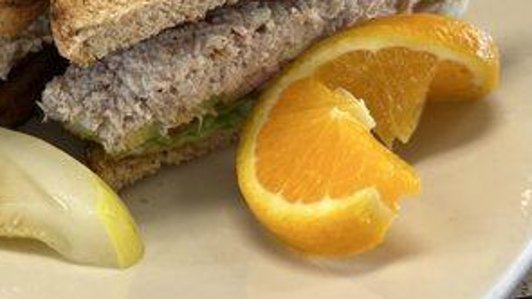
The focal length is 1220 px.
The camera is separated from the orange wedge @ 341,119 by 306 millimeters.
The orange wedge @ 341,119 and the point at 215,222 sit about 42 millimeters from each other.
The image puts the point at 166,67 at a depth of 328 millimeters.
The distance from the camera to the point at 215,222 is 316 millimeters.
